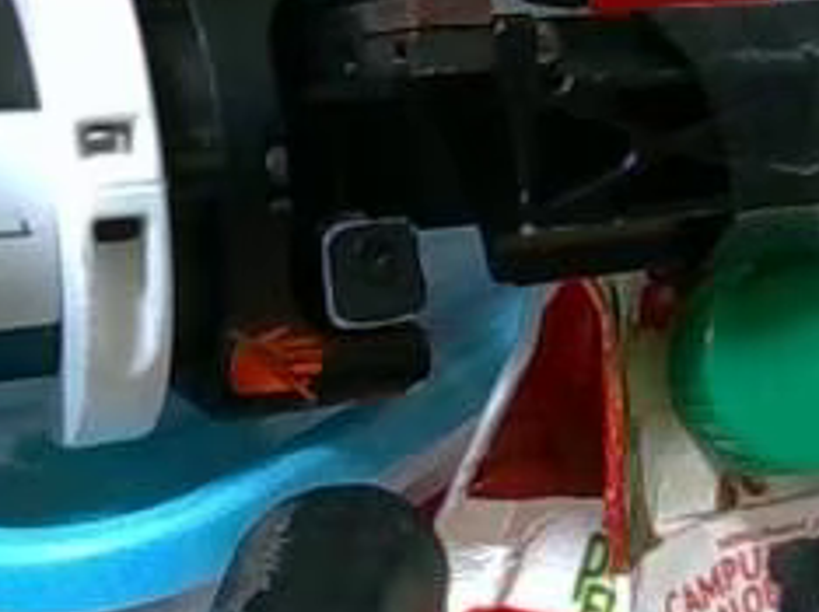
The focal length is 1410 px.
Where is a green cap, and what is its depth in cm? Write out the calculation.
Position in the image: (789, 358)
Edge pixels: (787, 257), (787, 473)
Size in pixels = 473 - 257 = 216 px
Real size ≈ 2.7 cm
Distance from the camera = focal length * real size / size in pixels = 1410 * 2.7 / 216 = 17.6 cm
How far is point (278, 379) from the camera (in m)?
0.162
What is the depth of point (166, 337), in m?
0.152
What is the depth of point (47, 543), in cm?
16.4
